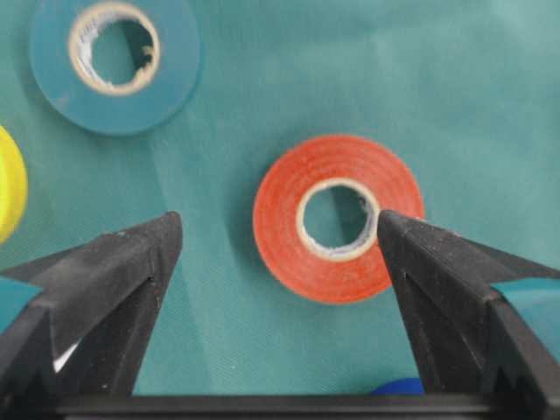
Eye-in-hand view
Looking at this photo, what's the depth of the spot at pixel (94, 153), in cm? Roughly is fine. Say it as you would aloud.
Twenty-six centimetres.
Estimate how far from the lens the spot at pixel (115, 102) is. I need it in cm. Roughly is fine. Say it as you would aloud.
Twenty-four centimetres.
camera distance: the spot at pixel (330, 375) less than the spot at pixel (522, 276)? True or false?
False.
Measure the spot at pixel (330, 375) to the spot at pixel (94, 153), straight line. I need it in cm. Roughly is fine. Say it as you would aloud.
Fifteen centimetres.
From the camera's point of view, how much farther is the spot at pixel (244, 23) than the spot at pixel (506, 306), in cm? Roughly is fine. Say it as you would aloud.
Sixteen centimetres.
Give me the range from the camera to the spot at pixel (323, 76). I need it in cm. Roughly is fine. Say it as you would aloud.
Twenty-five centimetres.
how far apart the spot at pixel (506, 306) and the spot at pixel (244, 23)
I need it in cm. Roughly is fine. Say it as you would aloud.
Nineteen centimetres.
How far is the spot at pixel (323, 76) from the spot at pixel (115, 102), in cm? Roughly is fine. Say it as you would aloud.
Nine centimetres.
